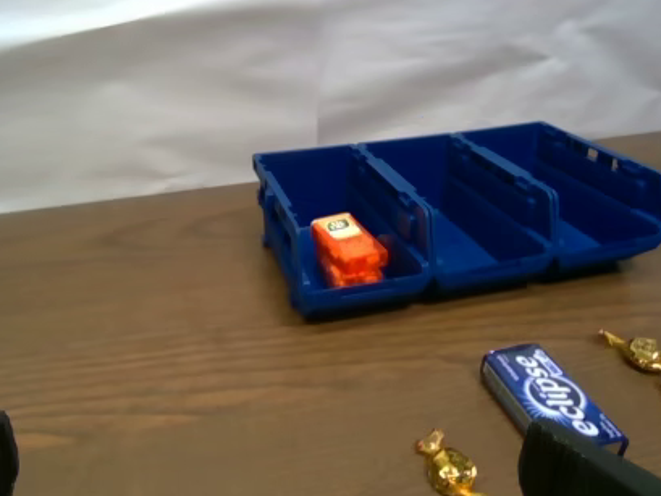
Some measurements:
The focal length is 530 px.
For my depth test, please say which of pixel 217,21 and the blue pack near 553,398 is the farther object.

pixel 217,21

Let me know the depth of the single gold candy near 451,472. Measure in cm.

27.9

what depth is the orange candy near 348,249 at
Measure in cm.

40.5

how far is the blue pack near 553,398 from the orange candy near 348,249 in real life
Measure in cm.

16.7

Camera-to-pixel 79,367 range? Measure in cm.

34.5

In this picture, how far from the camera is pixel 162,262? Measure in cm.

46.8

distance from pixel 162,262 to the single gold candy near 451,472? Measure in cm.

30.6

